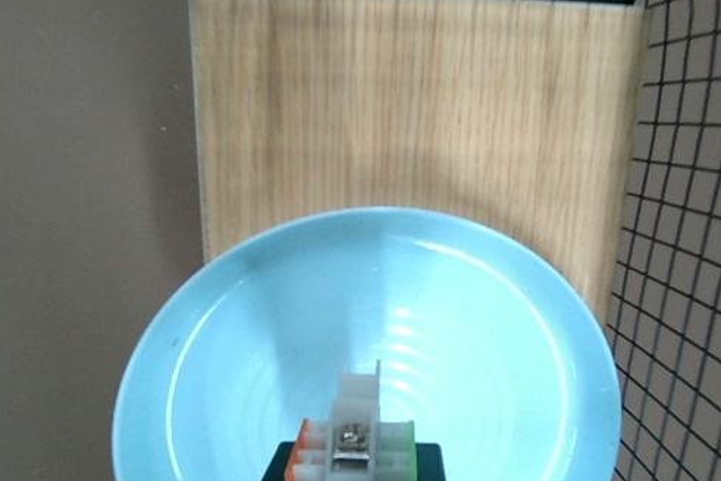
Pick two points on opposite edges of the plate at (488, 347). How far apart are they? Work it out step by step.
Real size: about 16.9 cm
Edges: (125, 372), (616, 372)
Apparent size = 616 - 125 = 491 px
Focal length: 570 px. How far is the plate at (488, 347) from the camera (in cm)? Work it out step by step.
Distance = focal length * real size / apparent size = 570 * 16.9 / 491 = 19.6 cm
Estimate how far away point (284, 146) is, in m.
0.19
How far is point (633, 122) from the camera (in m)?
0.20
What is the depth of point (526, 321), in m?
0.21
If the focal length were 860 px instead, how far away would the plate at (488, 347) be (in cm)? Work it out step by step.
Distance = focal length * real size / apparent size = 860 * 16.9 / 491 = 29.6 cm
